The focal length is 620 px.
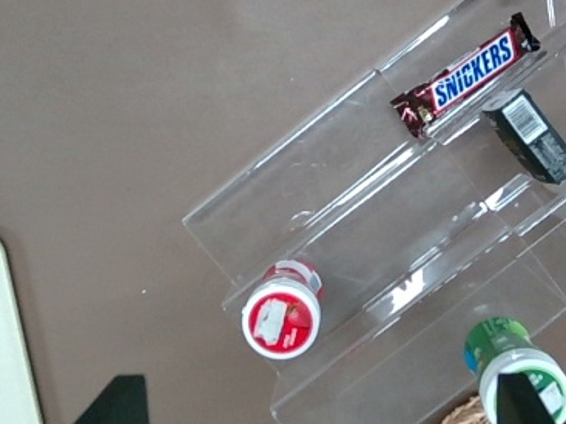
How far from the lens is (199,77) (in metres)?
0.574

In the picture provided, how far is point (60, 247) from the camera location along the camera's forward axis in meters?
0.613

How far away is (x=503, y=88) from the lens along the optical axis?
0.484 m

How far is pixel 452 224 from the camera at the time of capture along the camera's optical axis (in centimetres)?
56.7

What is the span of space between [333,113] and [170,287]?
227 mm

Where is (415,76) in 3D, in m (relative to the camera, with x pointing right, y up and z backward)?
(0.121, 0.125, -0.546)

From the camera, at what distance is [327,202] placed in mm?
574

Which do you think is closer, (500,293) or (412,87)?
(500,293)

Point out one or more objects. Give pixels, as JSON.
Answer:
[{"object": "clear stepped stand", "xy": [481, 205]}]

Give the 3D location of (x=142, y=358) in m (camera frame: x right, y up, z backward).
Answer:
(-0.132, -0.140, -0.627)

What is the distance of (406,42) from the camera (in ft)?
1.792

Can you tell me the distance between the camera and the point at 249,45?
1.853ft

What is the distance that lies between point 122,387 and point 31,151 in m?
0.512

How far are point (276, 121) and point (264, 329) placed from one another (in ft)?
0.700

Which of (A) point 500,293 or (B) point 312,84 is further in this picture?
(B) point 312,84

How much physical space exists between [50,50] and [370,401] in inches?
16.61

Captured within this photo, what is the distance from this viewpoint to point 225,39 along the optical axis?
56.6 cm

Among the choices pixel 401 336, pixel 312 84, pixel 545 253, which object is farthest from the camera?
pixel 312 84
